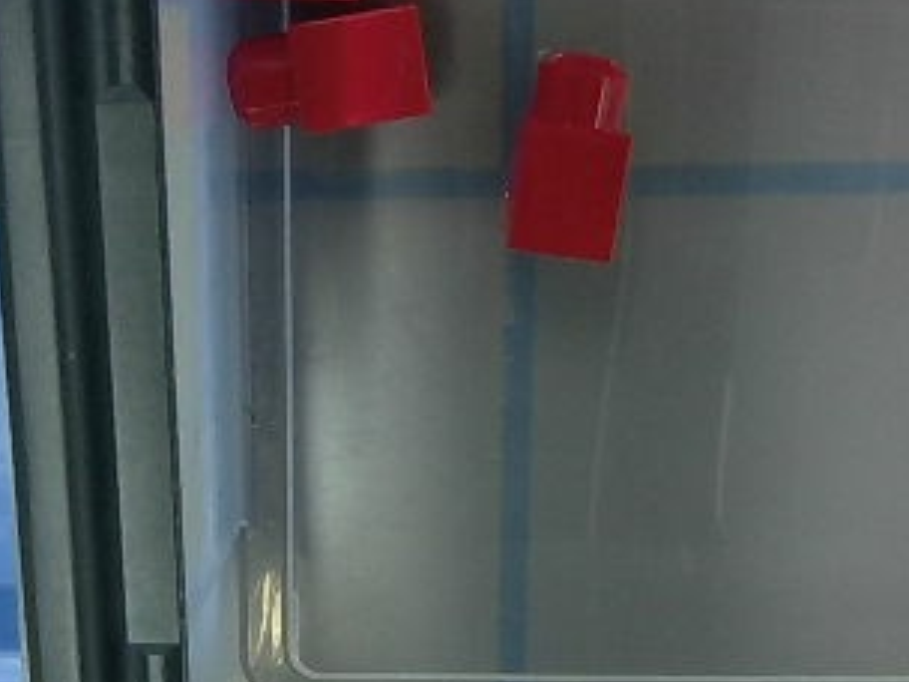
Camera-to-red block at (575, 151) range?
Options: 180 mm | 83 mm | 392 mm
392 mm
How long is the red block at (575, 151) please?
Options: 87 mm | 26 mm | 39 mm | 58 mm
58 mm
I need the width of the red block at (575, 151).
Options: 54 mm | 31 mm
31 mm
